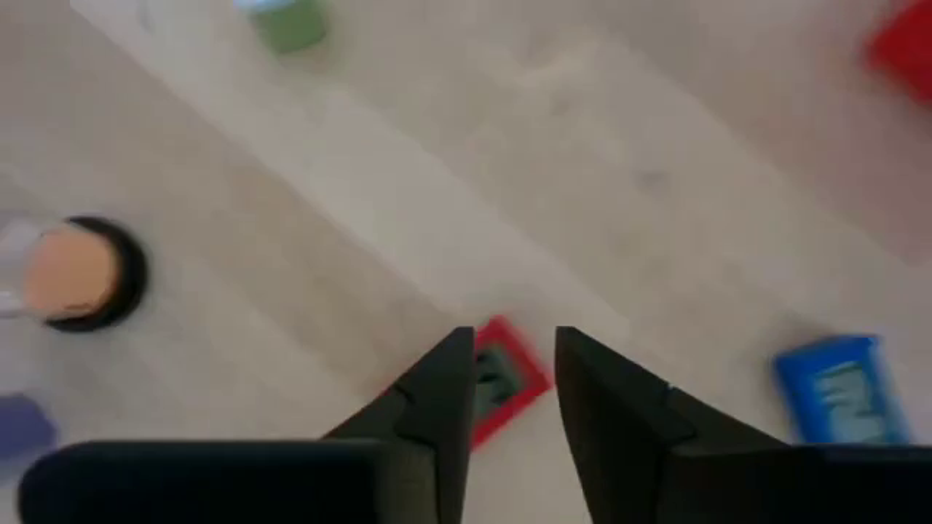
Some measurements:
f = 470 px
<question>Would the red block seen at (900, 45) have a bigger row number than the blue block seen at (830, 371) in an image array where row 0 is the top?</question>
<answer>no</answer>
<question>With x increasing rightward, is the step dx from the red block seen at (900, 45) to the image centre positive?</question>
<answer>no</answer>
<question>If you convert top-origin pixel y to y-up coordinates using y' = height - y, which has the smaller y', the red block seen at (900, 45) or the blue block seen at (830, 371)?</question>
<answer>the blue block</answer>
